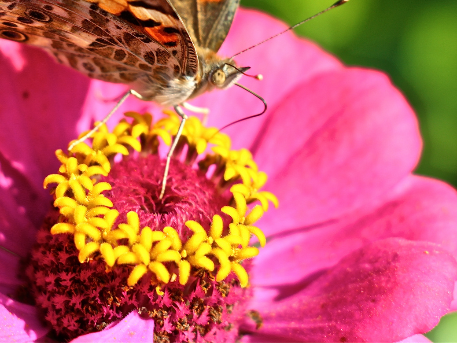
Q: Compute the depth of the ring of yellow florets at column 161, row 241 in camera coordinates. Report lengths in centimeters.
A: 9.1 centimeters.
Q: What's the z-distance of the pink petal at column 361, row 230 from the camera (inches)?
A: 4.2 inches.
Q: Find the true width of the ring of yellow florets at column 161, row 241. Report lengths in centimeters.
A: 2.1 centimeters.
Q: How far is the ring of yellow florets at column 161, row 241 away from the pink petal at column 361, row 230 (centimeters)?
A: 2.7 centimeters.
